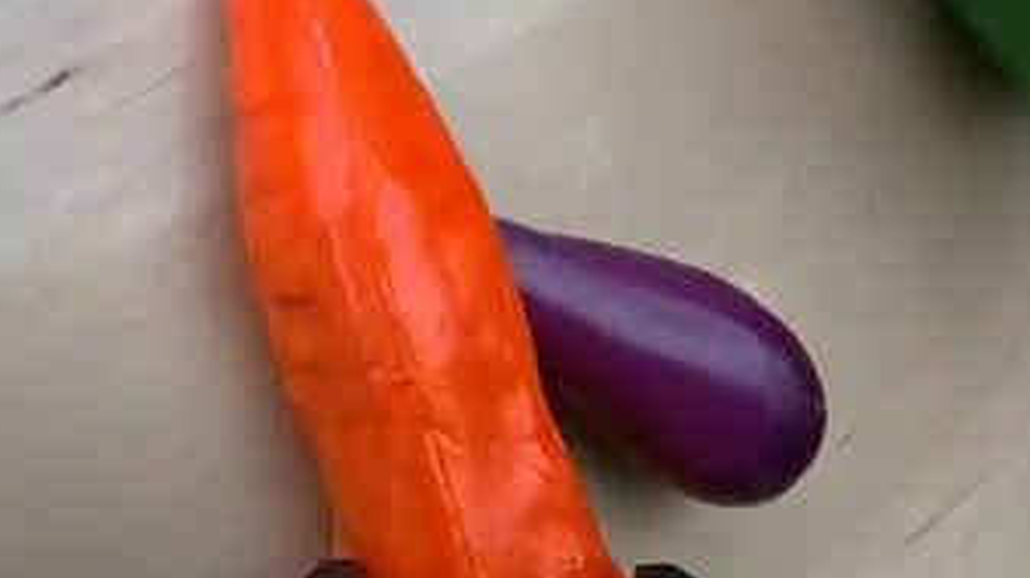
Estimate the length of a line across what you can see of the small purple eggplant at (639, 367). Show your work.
Physical span ≈ 2.6 cm
Opposite edges: (598, 439), (697, 270)
Apparent span = √((697 − 598)² + (439 − 270)²) = 196 px
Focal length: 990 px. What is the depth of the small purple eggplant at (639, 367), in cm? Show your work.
Depth = focal length × physical span ÷ apparent span = 990 × 2.6 ÷ 196 = 13.1 cm
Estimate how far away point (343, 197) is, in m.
0.107
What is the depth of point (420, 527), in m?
0.105
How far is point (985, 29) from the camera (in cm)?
15.2
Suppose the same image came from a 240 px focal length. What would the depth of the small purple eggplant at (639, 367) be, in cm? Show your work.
Depth = focal length × physical span ÷ apparent span = 240 × 2.6 ÷ 196 = 3.2 cm
